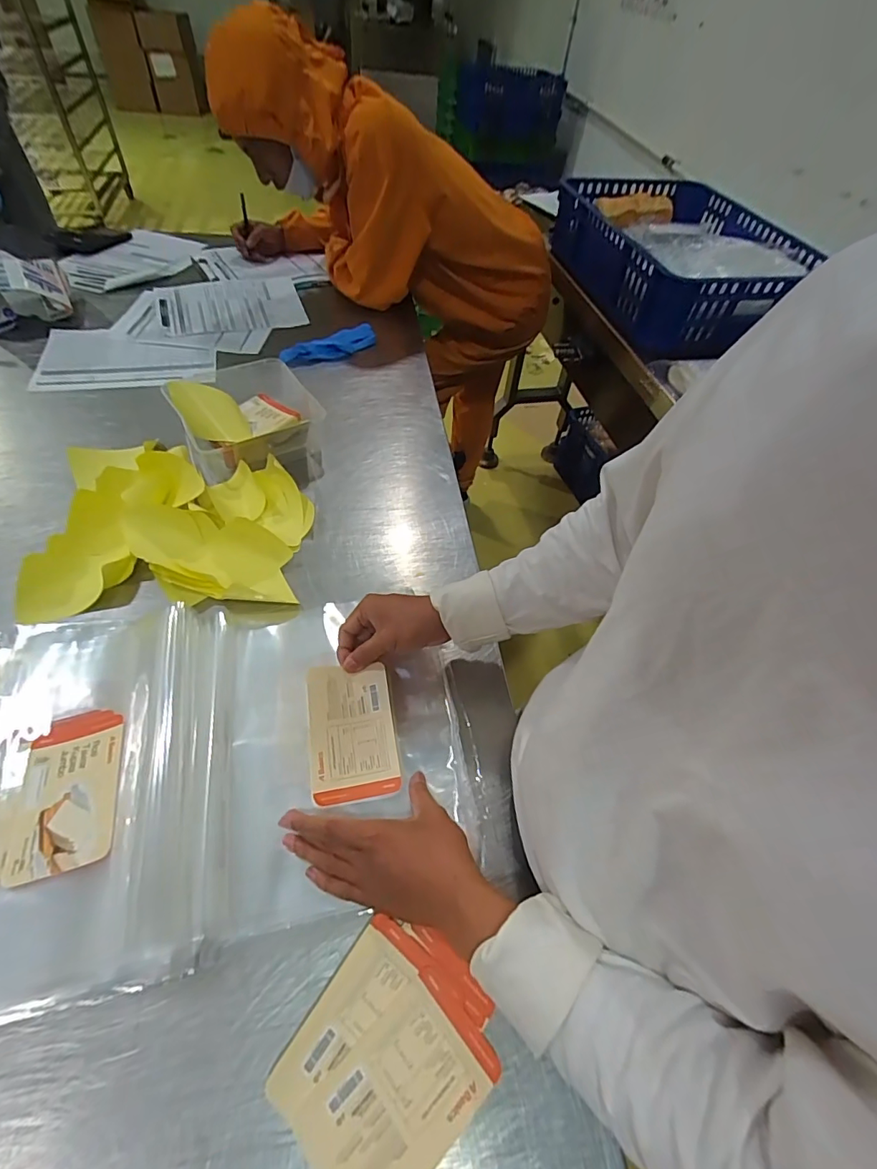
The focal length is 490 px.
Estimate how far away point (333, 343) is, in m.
0.94
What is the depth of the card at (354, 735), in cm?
47.7
